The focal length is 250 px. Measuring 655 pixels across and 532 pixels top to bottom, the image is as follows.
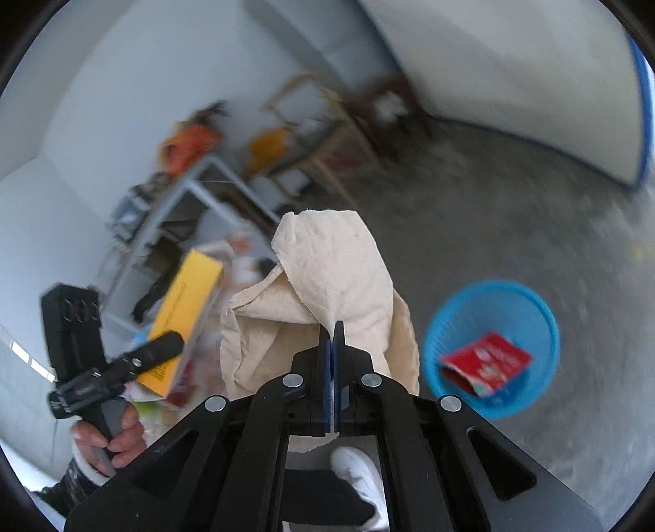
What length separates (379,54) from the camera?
3.861ft

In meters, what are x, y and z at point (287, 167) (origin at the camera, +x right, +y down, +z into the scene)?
(-0.204, -0.437, 1.012)

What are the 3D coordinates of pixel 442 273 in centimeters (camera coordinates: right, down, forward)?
(33.4, 1.3, 73.6)

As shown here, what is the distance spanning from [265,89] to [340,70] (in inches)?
30.00

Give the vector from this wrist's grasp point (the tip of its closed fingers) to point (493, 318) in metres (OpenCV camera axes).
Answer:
(0.310, 0.059, 0.292)

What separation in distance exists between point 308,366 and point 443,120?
1.624 metres

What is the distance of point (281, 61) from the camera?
58.28 inches

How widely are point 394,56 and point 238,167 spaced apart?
1.469m

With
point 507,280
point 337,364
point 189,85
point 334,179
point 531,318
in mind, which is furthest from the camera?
point 189,85

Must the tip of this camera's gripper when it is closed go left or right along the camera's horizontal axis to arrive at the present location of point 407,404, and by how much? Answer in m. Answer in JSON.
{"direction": "right", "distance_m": 0.020}

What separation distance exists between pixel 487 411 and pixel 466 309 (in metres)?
0.197

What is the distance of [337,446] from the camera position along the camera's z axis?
0.610 m

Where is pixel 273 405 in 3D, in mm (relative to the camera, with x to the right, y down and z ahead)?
(-18, 40, 65)

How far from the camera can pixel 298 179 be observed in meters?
1.701

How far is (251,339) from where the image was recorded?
0.128 meters

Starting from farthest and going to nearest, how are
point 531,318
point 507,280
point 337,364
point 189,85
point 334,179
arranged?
point 189,85 > point 334,179 > point 507,280 > point 531,318 > point 337,364

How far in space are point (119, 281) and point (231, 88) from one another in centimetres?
165.5

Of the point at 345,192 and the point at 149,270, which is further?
the point at 149,270

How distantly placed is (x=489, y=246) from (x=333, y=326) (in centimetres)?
74.3

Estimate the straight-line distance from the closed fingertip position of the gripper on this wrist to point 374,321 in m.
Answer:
0.022

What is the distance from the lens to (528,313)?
0.355 meters

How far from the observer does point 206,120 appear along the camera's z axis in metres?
1.443

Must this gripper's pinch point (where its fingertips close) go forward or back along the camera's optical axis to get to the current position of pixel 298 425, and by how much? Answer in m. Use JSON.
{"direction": "back", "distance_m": 0.063}

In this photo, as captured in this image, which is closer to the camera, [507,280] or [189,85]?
[507,280]

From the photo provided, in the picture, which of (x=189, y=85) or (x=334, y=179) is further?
(x=189, y=85)

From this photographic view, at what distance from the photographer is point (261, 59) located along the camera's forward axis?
142.5 centimetres

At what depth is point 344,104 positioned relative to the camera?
3.332 ft
